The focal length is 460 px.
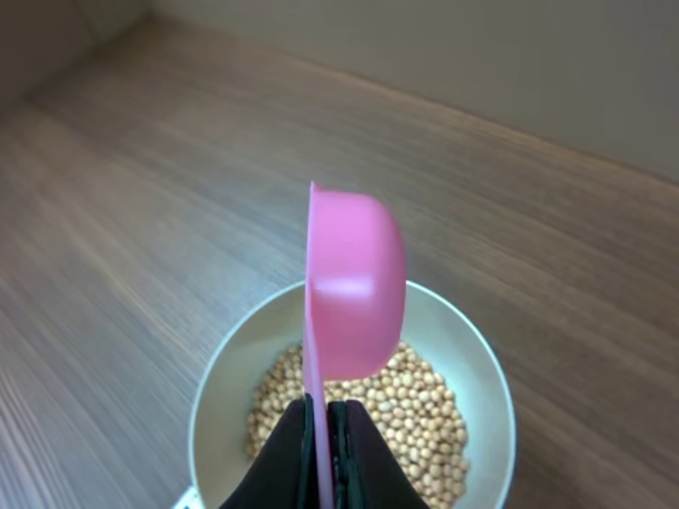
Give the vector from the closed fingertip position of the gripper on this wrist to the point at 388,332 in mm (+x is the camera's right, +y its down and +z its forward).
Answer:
(14, -17, 11)

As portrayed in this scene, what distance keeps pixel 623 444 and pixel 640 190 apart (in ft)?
0.722

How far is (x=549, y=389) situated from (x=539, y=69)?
27.2 centimetres

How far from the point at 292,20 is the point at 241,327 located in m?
0.461

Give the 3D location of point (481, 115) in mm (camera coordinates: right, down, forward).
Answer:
(150, -147, 486)

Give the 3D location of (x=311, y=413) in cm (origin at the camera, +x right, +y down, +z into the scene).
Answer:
(-0.5, 2.8, 8.1)

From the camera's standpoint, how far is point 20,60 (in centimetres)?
70.9

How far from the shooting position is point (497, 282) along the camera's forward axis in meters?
0.375

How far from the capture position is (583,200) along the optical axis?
15.90 inches

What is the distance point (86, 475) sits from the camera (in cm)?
34.8

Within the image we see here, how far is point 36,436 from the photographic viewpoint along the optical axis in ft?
1.233

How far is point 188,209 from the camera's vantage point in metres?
0.498

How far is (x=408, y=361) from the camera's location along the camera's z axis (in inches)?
11.54

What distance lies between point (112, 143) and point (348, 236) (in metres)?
0.600

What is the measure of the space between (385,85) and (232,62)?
0.811ft

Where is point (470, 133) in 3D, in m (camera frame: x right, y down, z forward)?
(0.136, -0.126, 0.478)

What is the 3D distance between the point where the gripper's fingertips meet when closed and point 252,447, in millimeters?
207

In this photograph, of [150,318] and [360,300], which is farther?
[150,318]

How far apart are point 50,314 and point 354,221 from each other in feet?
1.490

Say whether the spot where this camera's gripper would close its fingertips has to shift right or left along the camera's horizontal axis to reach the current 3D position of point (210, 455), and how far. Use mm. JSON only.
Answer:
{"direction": "left", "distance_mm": 68}

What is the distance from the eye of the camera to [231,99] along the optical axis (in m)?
0.605

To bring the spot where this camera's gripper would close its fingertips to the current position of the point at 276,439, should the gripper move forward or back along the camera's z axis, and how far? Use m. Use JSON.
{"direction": "back", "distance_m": 0.022}

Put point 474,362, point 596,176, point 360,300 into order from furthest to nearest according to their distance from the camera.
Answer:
point 596,176, point 474,362, point 360,300

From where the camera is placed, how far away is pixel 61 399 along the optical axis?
39.2cm

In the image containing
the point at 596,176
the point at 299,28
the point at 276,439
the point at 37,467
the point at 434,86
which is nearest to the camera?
the point at 276,439

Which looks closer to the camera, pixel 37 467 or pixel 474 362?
pixel 474 362

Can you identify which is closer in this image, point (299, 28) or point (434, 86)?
point (434, 86)
